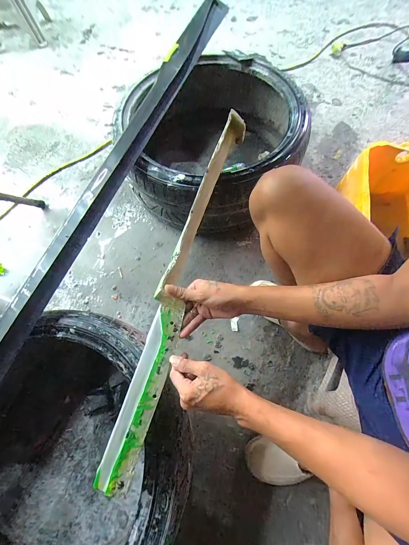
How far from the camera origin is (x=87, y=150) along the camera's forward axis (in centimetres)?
107.8

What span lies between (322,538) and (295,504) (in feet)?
0.260

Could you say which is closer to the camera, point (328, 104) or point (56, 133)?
point (328, 104)

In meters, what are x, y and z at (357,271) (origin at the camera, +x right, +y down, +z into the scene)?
(0.251, -0.001, 0.388)

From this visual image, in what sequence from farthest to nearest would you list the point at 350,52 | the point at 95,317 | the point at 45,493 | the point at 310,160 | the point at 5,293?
the point at 350,52, the point at 310,160, the point at 5,293, the point at 45,493, the point at 95,317

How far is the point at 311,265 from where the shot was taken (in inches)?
15.66

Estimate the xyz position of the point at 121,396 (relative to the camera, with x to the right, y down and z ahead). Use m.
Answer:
(-0.239, 0.359, 0.685)

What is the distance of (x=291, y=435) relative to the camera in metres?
0.317

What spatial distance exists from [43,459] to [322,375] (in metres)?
0.793

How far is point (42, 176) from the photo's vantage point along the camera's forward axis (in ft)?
3.485

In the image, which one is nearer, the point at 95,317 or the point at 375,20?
the point at 95,317

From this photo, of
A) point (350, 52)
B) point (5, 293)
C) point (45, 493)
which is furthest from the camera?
point (350, 52)

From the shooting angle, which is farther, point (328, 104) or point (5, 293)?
point (328, 104)

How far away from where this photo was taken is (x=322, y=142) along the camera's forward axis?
0.974 metres

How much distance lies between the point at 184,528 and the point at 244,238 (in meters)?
0.807

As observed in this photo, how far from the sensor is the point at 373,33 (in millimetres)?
1228

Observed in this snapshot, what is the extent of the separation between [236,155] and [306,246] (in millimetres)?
789

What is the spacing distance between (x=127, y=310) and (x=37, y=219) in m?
0.553

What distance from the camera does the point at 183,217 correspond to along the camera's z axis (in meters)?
0.763

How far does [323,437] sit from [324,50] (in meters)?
1.590

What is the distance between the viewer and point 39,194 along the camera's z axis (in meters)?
0.960

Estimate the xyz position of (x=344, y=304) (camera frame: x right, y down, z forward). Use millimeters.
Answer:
(211, 48, 357)

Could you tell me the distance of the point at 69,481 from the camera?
608 millimetres
